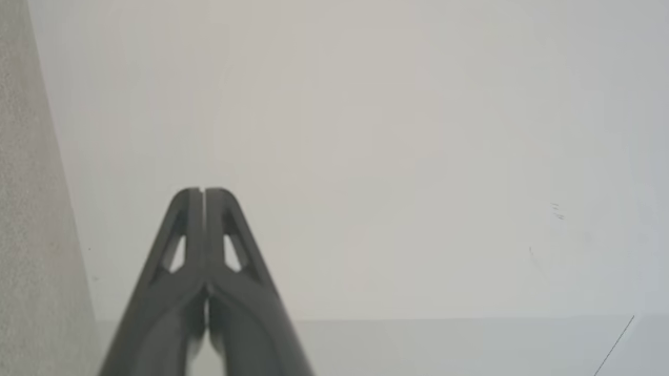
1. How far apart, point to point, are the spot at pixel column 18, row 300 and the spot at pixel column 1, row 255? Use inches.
approx. 1.8 in
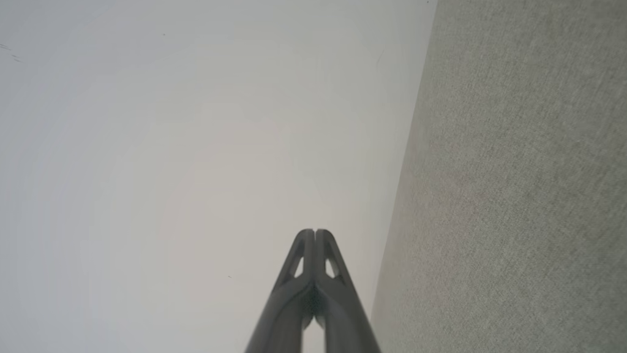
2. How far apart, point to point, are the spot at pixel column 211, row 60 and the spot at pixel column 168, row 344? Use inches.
approx. 27.4 in
